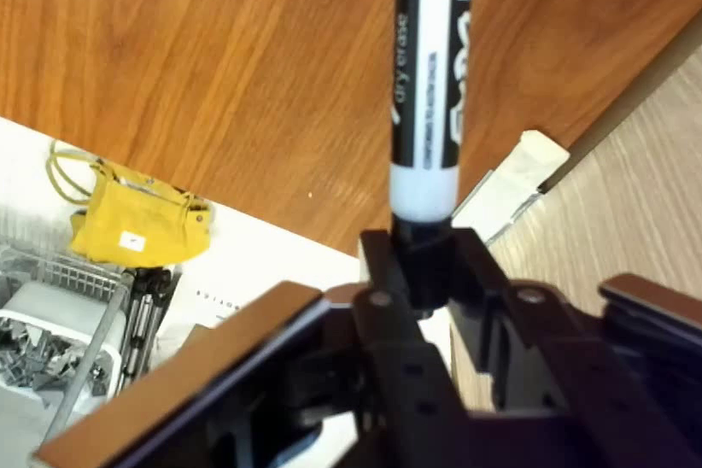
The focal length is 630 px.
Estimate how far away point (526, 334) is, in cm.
11.2
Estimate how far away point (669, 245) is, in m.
0.228
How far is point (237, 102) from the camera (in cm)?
30.0
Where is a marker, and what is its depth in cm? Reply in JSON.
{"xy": [415, 111], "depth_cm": 14.3}
